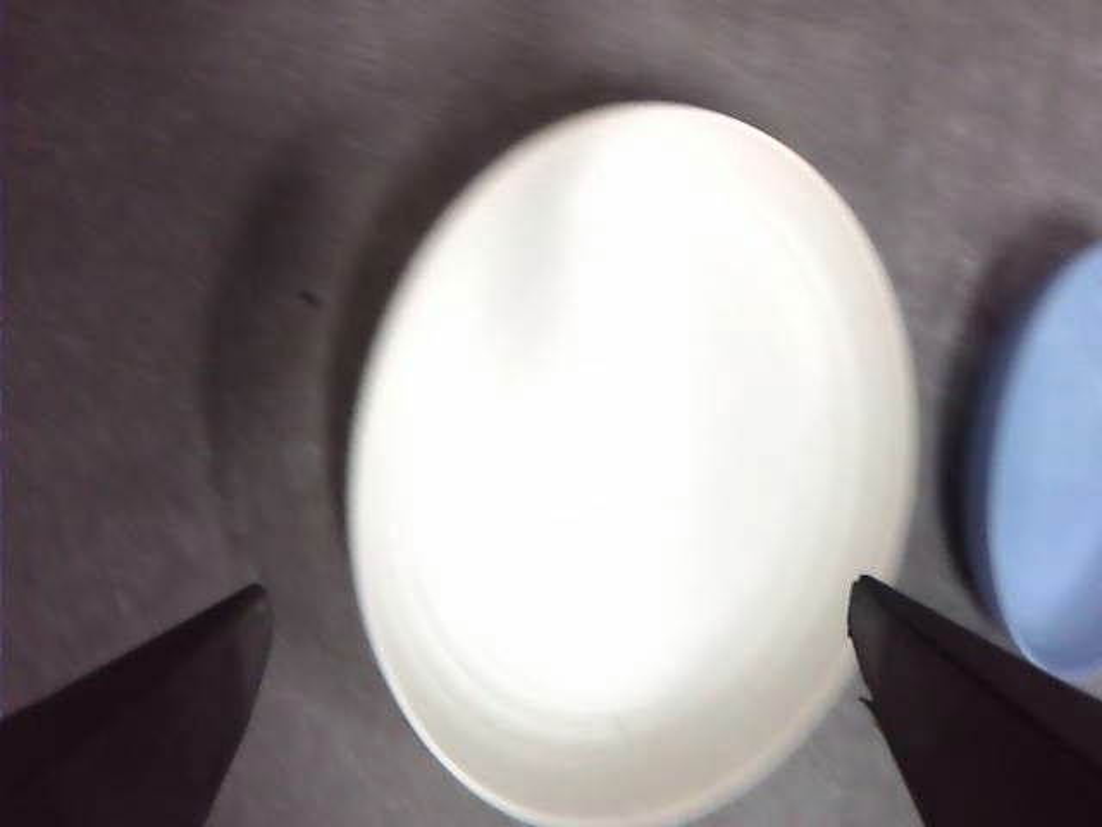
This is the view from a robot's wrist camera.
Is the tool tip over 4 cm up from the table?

Yes.

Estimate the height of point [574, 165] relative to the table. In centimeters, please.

1.8 cm.

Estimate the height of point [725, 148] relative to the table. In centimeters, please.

2.2 cm.

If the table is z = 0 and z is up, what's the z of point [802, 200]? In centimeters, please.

2.0 cm.

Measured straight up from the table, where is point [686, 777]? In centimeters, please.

2.3 cm.

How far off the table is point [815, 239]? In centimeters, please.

1.7 cm.

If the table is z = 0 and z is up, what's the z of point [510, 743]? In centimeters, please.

1.5 cm.

